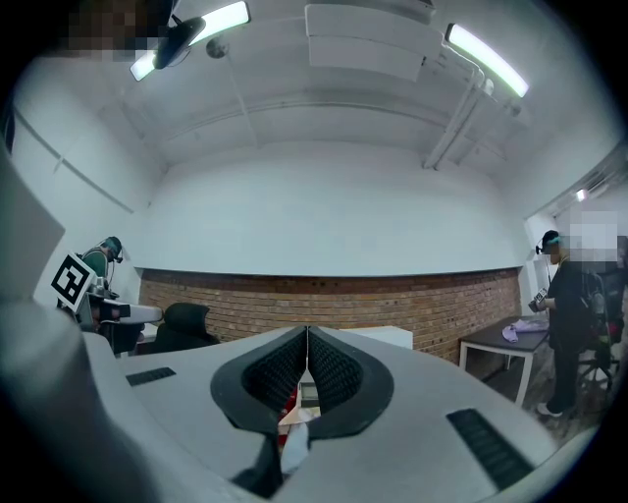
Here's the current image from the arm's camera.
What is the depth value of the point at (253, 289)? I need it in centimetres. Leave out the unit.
128.8
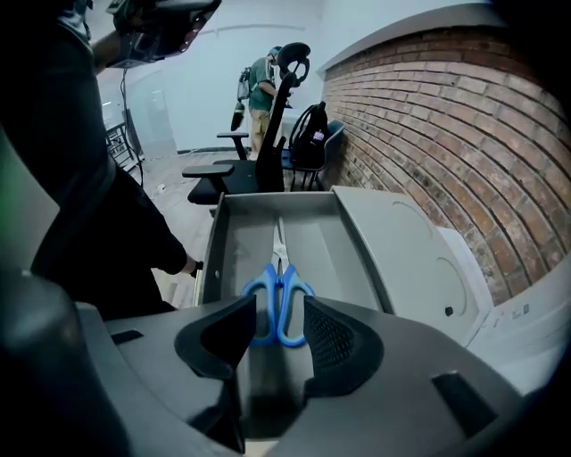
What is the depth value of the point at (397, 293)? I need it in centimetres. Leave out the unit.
8.7
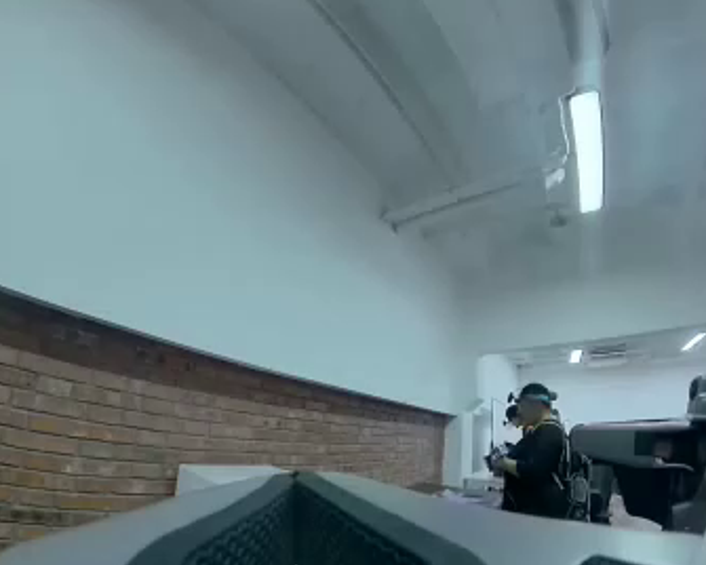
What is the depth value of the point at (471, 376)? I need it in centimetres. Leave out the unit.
367.4
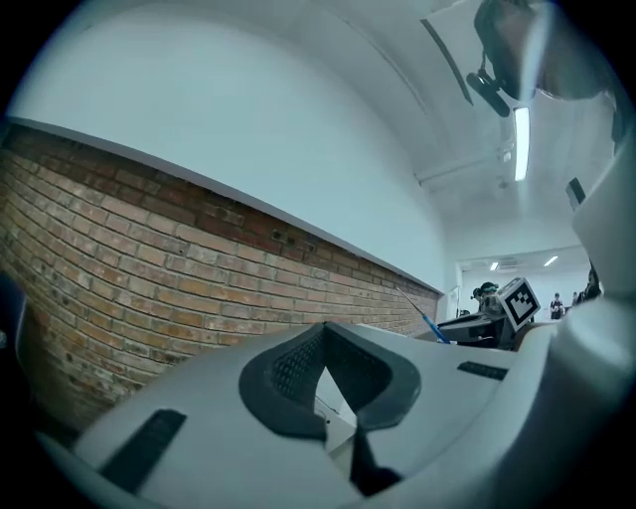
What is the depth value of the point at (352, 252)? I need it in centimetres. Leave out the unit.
89.5
